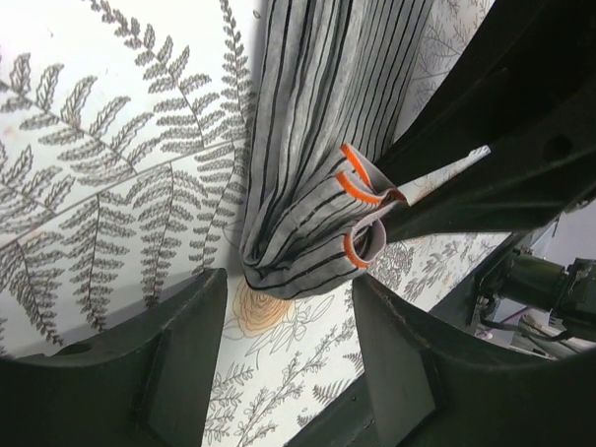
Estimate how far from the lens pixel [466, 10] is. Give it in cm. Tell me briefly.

About 23.6 cm from the camera.

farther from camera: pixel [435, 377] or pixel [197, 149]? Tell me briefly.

That's pixel [197, 149].

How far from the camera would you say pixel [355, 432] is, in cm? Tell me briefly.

The depth is 30.4 cm.

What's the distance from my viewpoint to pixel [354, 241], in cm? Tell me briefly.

14.3 cm or so.

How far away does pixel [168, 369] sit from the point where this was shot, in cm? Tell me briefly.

About 8.2 cm.

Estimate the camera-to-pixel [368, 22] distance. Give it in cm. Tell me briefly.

It's roughly 15.7 cm from the lens.

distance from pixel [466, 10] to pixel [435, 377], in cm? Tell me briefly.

About 24.4 cm.

